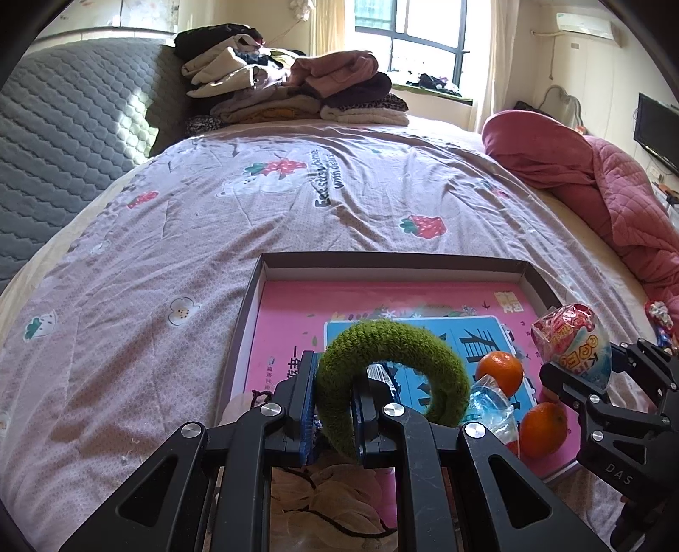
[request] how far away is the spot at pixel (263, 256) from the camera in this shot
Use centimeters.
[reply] 23.7
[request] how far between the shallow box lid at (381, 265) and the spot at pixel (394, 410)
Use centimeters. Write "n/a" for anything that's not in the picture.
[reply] 18.5
